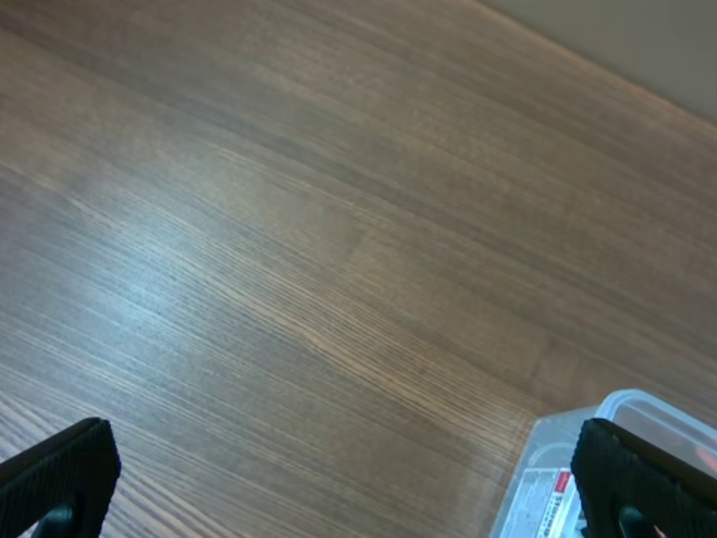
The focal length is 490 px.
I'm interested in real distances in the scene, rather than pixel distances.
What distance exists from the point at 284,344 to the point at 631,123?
378 mm

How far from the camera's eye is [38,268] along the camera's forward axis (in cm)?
33.1

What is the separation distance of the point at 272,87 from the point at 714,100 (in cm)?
41.4

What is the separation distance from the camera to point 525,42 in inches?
18.46

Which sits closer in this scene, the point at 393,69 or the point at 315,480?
the point at 315,480

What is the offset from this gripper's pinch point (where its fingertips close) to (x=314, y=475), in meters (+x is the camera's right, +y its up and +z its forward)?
(-0.027, -0.101, 0.219)

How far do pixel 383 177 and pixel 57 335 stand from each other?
263 millimetres

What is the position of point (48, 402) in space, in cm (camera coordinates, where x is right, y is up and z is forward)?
(-19.8, -8.6, 30.5)

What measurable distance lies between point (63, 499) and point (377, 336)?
0.28 metres

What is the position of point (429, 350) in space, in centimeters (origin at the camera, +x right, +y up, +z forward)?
(5.1, -5.9, 35.4)

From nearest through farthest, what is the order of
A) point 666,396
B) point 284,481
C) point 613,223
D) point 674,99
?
1. point 284,481
2. point 666,396
3. point 613,223
4. point 674,99

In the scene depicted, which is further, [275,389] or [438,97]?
[438,97]

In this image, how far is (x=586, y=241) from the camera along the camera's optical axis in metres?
0.40

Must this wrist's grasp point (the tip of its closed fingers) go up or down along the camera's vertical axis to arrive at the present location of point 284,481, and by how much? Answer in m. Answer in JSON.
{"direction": "down", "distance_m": 0.103}

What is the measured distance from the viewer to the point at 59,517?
81mm

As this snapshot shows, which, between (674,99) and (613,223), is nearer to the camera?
(613,223)

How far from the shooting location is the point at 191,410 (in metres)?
0.32

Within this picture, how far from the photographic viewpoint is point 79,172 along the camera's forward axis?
1.176 feet

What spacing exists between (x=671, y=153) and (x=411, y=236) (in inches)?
10.65

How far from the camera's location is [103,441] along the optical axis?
3.55 inches

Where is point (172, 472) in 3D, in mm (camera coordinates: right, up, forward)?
(-118, -129, 303)

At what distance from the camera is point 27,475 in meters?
0.07

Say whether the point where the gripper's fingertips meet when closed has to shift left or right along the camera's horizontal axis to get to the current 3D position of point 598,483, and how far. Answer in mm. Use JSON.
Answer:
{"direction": "right", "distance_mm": 46}

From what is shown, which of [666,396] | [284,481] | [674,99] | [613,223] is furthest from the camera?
[674,99]

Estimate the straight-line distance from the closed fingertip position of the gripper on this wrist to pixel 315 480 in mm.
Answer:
243

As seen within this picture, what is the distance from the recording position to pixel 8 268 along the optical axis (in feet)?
1.08

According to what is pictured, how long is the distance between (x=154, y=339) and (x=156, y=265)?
54 mm
